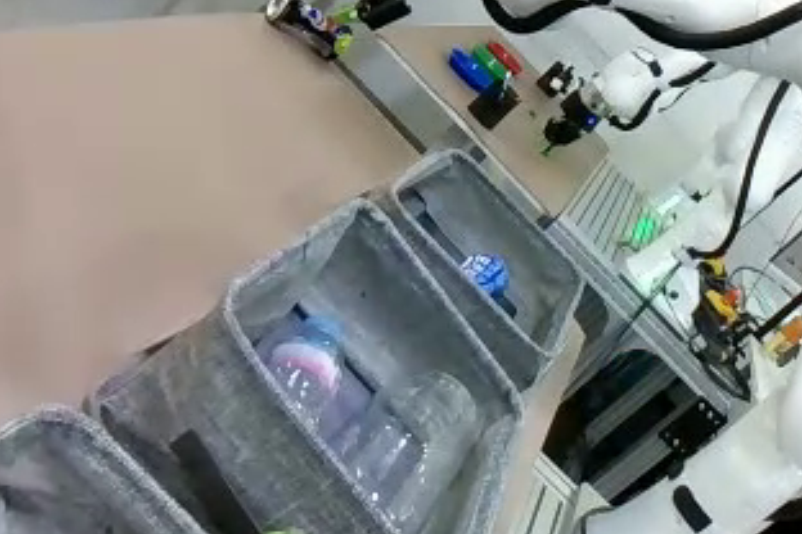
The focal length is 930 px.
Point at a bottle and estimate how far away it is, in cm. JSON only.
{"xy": [304, 360], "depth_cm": 68.2}
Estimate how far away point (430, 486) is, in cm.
69.4
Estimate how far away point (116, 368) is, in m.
0.541
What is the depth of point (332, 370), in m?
0.692
